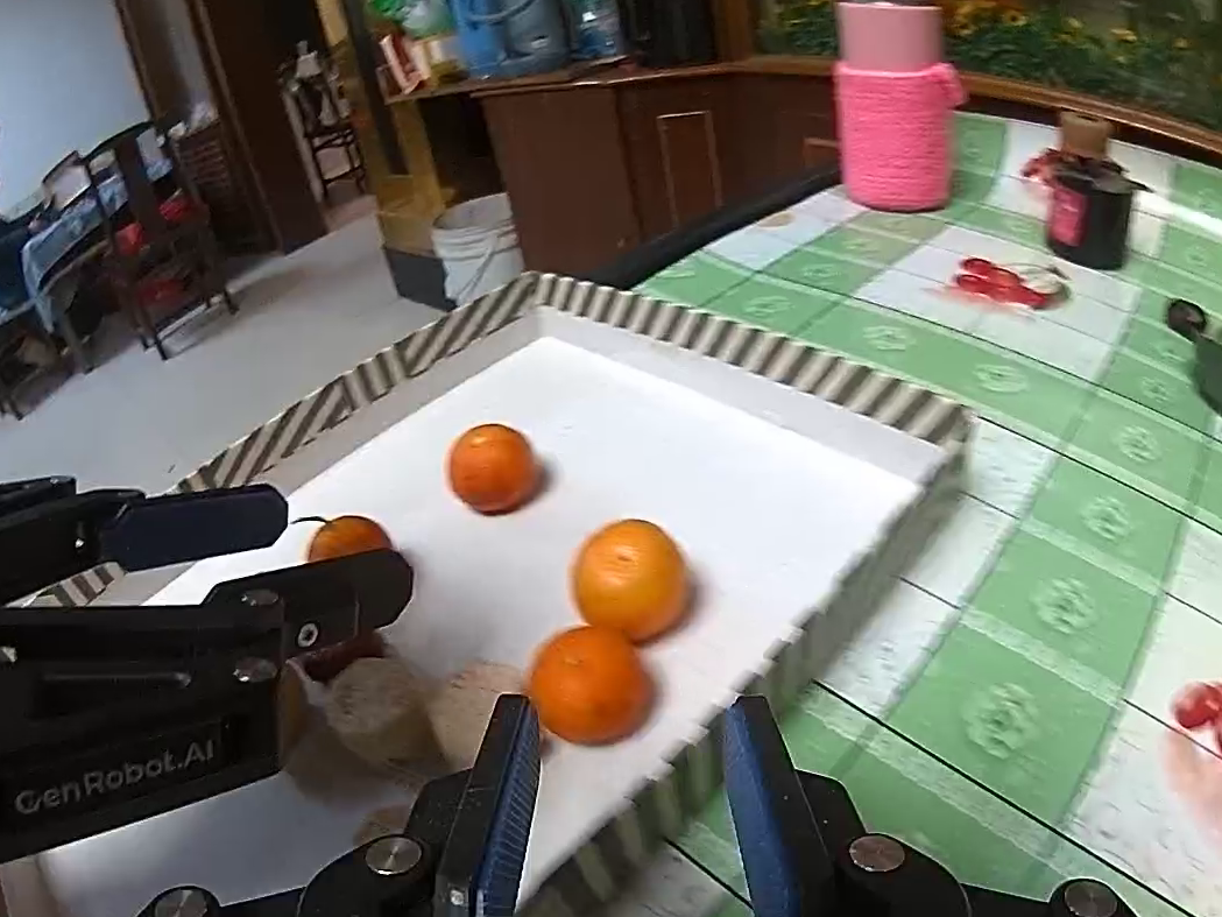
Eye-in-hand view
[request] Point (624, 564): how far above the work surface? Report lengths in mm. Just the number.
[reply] 28
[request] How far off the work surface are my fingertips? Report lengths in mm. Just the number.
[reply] 52
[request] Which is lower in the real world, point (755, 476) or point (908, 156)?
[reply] point (755, 476)
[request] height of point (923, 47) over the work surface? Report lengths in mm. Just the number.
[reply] 117
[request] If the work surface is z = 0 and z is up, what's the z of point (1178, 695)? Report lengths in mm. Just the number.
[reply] 0
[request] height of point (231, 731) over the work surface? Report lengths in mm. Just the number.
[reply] 91
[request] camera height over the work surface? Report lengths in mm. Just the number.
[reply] 167
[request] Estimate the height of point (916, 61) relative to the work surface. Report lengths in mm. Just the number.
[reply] 107
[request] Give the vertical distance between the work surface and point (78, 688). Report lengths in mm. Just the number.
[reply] 107
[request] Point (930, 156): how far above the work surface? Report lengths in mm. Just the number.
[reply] 40
